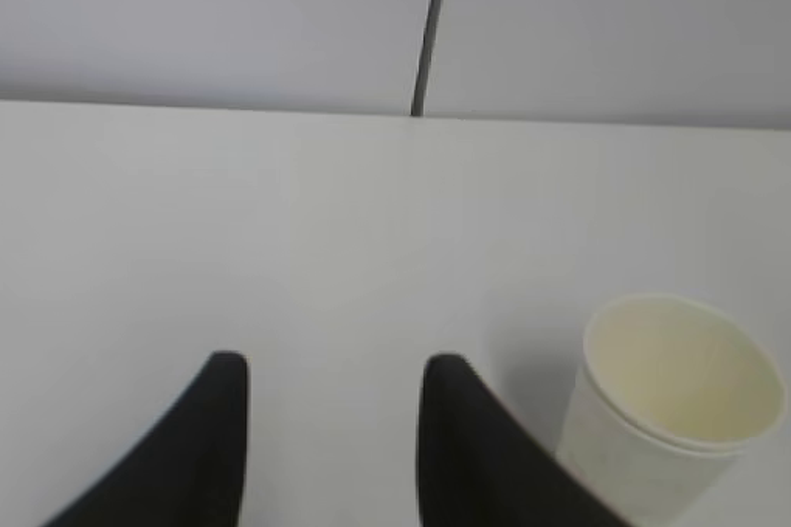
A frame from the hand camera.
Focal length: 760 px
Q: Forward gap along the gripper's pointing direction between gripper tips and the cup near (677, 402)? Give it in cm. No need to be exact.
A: Approx. 16 cm
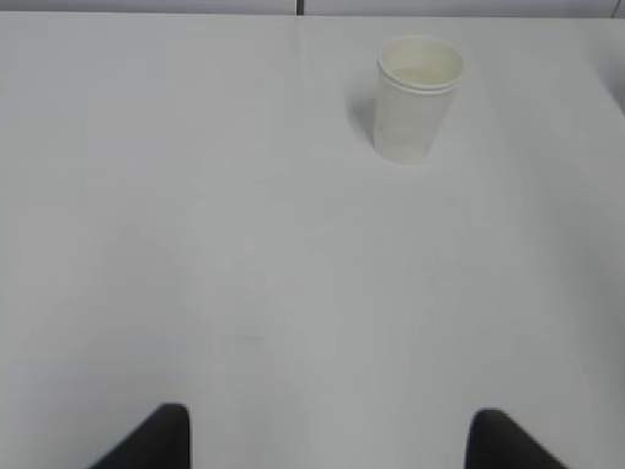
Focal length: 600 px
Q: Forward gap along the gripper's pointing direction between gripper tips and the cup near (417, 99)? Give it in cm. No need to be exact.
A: Approx. 39 cm
